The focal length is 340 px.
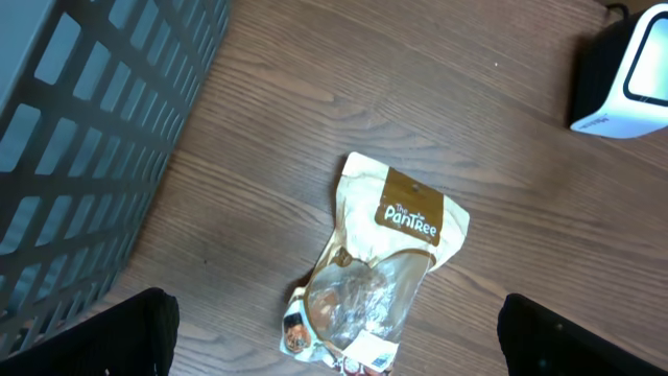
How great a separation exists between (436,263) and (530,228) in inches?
5.77

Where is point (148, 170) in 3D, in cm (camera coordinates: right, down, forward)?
(-16.2, -1.6, 29.2)

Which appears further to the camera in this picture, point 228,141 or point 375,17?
point 375,17

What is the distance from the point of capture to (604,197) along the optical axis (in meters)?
0.419

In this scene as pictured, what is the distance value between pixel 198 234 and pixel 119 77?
0.673 ft

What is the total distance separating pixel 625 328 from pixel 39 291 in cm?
58.5

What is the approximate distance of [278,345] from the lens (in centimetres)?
36.1

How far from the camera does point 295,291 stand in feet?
1.133

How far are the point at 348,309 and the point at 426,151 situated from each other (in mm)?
194

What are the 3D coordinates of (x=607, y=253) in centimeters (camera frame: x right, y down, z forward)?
(33.8, 7.9, 41.7)

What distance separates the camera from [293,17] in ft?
1.229

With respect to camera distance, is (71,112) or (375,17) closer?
(71,112)

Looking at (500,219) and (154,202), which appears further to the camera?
(500,219)

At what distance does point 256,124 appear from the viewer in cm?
36.5

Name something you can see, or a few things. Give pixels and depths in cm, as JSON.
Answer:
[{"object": "grey slatted basket", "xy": [94, 124], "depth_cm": 17.4}]

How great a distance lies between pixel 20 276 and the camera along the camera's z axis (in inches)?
6.45

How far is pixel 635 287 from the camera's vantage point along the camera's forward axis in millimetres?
420

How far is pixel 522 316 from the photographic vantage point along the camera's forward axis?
8.5cm
